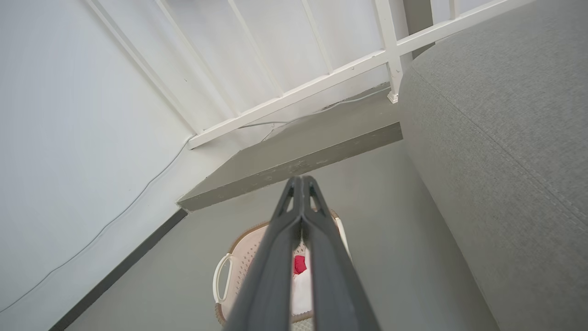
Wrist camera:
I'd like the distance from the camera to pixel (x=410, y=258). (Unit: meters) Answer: Around 0.473 m.
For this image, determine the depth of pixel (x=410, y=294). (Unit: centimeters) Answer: Around 42.5 cm.
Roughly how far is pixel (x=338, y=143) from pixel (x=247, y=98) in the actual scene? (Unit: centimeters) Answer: Around 53.0 cm.
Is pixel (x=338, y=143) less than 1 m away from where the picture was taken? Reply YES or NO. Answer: YES.
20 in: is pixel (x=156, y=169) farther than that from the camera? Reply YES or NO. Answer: YES.
